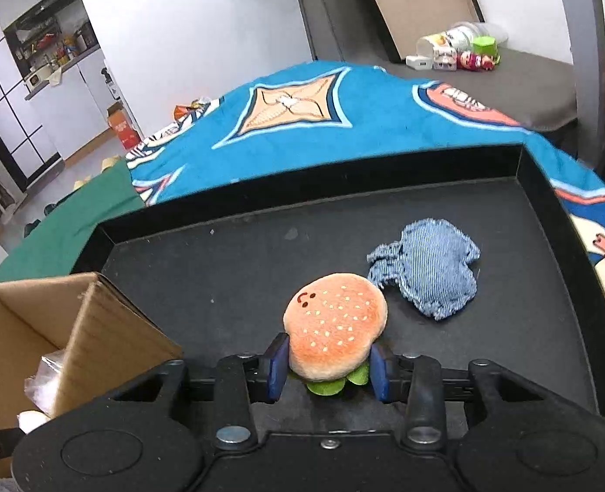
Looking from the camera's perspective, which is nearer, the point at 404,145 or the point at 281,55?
the point at 404,145

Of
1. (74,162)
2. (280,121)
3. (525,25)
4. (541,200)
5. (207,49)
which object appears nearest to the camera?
(541,200)

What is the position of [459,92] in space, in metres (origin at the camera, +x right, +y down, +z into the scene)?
(0.199, -0.203, 0.355)

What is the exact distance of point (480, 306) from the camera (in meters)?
0.166

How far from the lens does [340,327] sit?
0.125 metres

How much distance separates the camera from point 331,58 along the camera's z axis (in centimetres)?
134.6

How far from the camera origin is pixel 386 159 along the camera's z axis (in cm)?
22.6

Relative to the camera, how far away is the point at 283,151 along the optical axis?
0.347m

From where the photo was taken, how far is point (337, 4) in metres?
0.518

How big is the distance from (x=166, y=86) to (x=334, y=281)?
1.430 metres

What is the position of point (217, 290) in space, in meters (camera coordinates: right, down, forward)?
(-0.062, 0.032, 0.230)

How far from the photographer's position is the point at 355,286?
0.449 feet

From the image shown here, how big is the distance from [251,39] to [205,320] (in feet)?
4.775

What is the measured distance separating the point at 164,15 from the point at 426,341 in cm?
148.3

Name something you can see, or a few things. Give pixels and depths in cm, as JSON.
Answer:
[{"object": "round orange plush burger", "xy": [335, 324], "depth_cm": 12.6}, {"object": "black tray", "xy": [251, 258], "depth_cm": 24.0}]

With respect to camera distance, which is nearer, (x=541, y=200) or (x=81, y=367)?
(x=81, y=367)

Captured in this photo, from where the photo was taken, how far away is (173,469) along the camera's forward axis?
0.043 meters

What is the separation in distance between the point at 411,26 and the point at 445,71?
14.5cm
